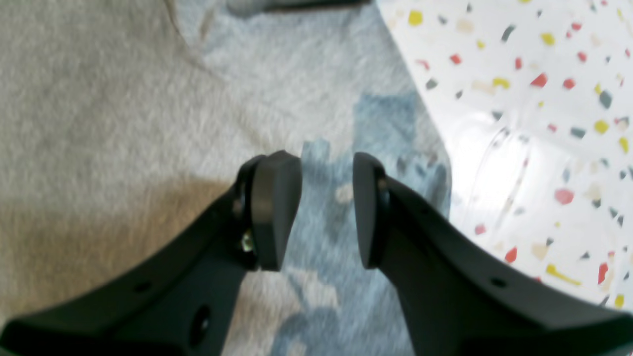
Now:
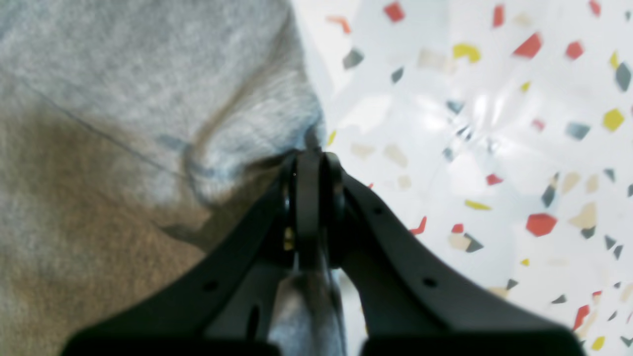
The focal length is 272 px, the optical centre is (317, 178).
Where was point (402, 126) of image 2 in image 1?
[464, 125]
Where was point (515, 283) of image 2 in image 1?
[552, 240]
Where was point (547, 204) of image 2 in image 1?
[565, 182]
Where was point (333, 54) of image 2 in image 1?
[420, 79]
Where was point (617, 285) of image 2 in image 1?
[625, 248]
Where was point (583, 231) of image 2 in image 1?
[593, 202]
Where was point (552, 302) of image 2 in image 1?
[580, 257]
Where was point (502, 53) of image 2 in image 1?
[523, 84]
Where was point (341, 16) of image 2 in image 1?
[424, 59]
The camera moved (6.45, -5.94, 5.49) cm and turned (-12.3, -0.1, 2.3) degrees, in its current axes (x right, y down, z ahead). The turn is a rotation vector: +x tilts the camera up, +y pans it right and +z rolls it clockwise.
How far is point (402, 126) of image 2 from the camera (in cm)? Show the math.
In image 1: (464, 125)
Lens distortion: small
Corrected for the turn = (464, 125) rotated by (12.3, 0.1, -2.3) degrees = (472, 54)
Parallax in y = 54 - 126 = -72 px
Pixels from centre = 54 - 178 = -124 px
Depth = (focal length * move down - pixels from centre * move ahead) / parallax = (272 * (-5.94) - (-124) * 5.49) / (-72) = (-1615.68 - (-680.76)) / (-72) = -934.92 / (-72) = 13.0 cm
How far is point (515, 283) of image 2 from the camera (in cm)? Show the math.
In image 1: (552, 240)
Lens distortion: small
Corrected for the turn = (552, 240) rotated by (12.3, 0.1, -2.3) degrees = (549, 171)
Parallax in y = 171 - 283 = -112 px
Pixels from centre = 171 - 178 = -7 px
Depth = (focal length * move down - pixels from centre * move ahead) / parallax = (272 * (-5.94) - (-7) * 5.49) / (-112) = (-1615.68 - (-38.43)) / (-112) = -1577.25 / (-112) = 14.1 cm
